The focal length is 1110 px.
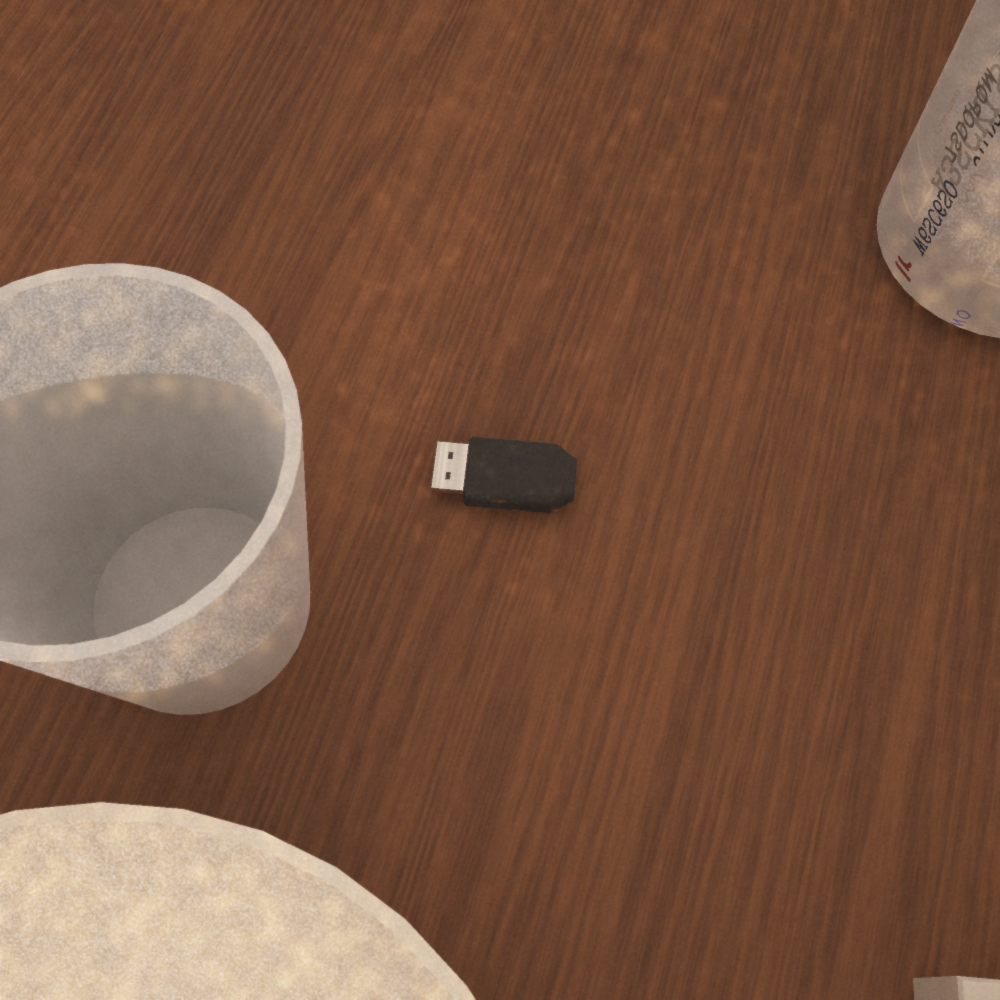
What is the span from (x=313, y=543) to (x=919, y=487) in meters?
0.17

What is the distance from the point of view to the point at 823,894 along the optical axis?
0.27 metres

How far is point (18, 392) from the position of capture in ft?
0.79

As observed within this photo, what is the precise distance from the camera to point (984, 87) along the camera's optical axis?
26.6 centimetres

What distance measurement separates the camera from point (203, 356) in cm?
24.2

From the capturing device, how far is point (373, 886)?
26.5 centimetres

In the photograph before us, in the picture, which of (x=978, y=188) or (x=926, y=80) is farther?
(x=926, y=80)

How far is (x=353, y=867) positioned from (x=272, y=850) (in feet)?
0.20

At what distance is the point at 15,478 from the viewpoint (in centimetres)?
25.2

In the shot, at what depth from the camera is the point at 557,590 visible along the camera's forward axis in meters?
0.30

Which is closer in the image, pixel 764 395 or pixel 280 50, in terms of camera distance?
pixel 764 395

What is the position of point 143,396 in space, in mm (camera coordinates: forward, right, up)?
(259, -83, 24)

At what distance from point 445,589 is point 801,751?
3.92 inches

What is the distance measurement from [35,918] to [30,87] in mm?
266

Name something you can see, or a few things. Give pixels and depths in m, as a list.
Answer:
- cup (148, 489): 0.289 m

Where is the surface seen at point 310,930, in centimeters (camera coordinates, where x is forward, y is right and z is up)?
(23.1, -3.9, -8.9)

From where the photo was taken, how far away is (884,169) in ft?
1.16

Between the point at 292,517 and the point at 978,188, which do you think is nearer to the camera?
the point at 292,517
